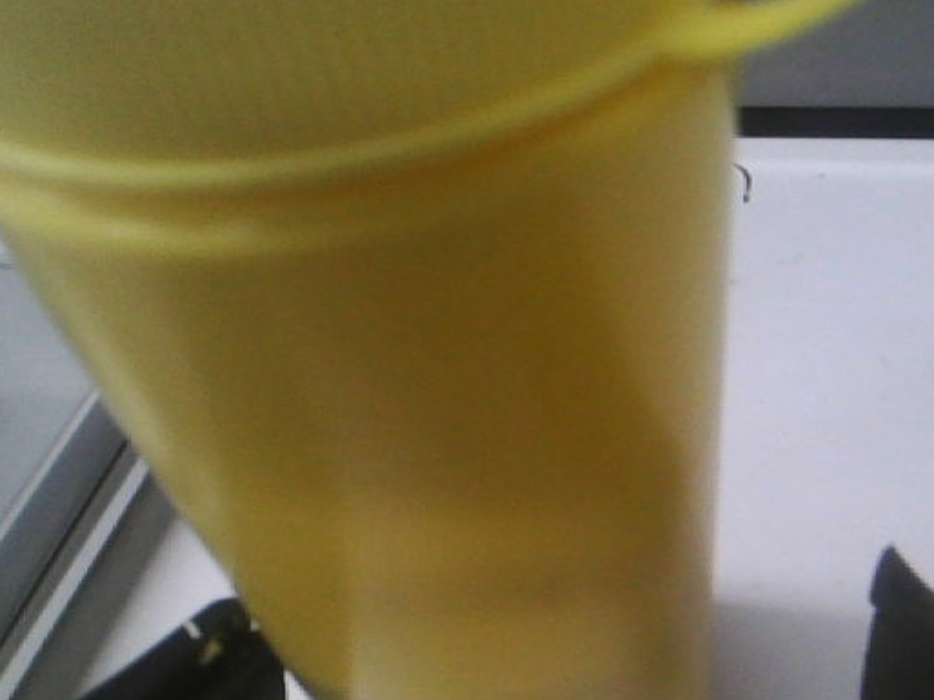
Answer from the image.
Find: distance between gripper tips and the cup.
6.5 cm
